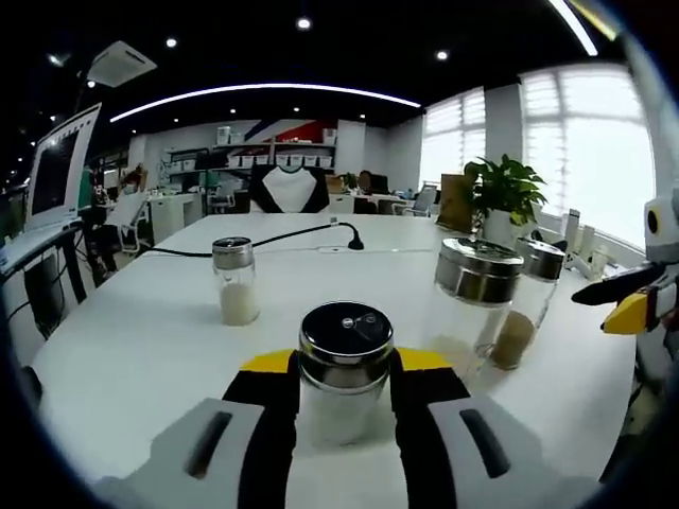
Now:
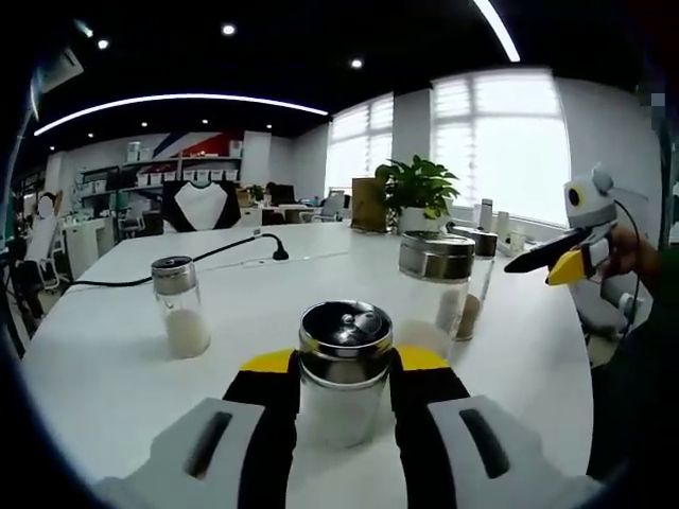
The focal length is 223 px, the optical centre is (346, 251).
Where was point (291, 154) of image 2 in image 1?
[386, 144]
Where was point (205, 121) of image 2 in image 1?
[296, 109]
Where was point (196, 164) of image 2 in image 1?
[289, 149]
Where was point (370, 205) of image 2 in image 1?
[458, 203]
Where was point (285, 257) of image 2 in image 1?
[361, 247]
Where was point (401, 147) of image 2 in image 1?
[494, 145]
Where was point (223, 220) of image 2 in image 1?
[311, 204]
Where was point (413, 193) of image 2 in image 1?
[501, 195]
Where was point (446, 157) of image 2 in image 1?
[537, 159]
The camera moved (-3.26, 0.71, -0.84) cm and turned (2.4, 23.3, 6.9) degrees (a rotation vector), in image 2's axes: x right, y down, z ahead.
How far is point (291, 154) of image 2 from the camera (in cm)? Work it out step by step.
Match in image 1: (386, 144)
Lens distortion: too large to triangulate
Estimated depth ≈ 511.6 cm
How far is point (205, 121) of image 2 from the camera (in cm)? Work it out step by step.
Match in image 1: (296, 109)
Lens distortion: too large to triangulate
Estimated depth ≈ 334.8 cm
